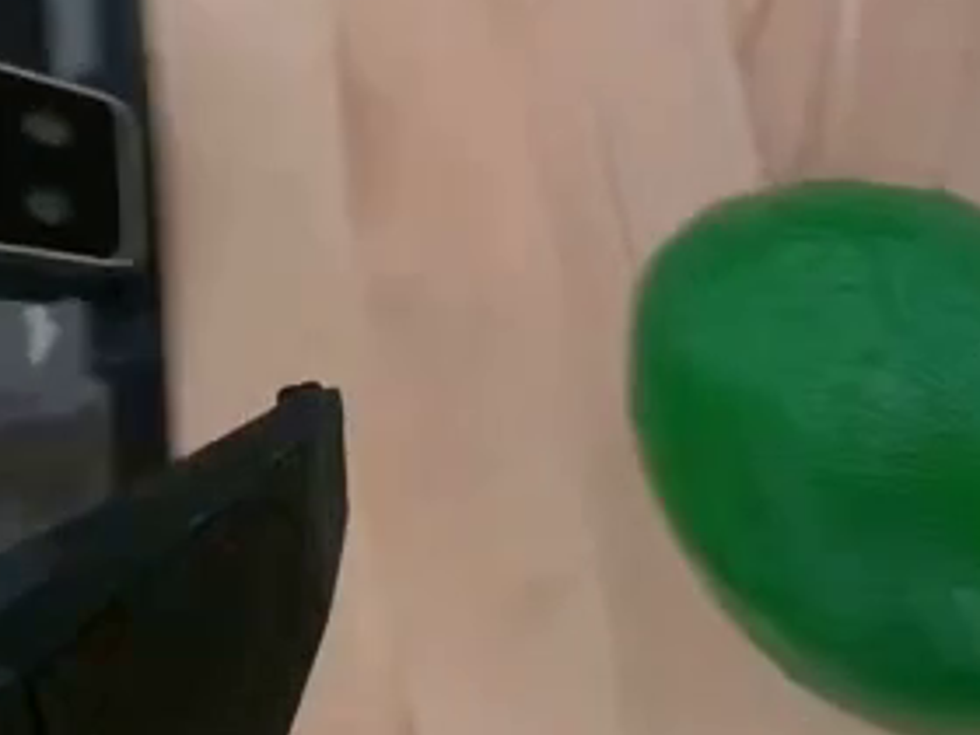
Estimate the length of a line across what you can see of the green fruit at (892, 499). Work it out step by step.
True span ~ 6.7 cm
Opposite edges: (871, 714), (922, 195)
Apparent span = sqrt((922 - 871)**2 + (714 - 195)**2) = 521 px
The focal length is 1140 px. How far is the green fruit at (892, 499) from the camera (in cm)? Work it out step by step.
Depth = focal length * true span / apparent span = 1140 * 6.7 / 521 = 14.7 cm
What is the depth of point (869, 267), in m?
0.146
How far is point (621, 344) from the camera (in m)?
0.220
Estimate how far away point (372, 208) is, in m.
0.250
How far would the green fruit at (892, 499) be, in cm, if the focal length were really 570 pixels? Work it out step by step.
Depth = focal length * true span / apparent span = 570 * 6.7 / 521 = 7.3 cm
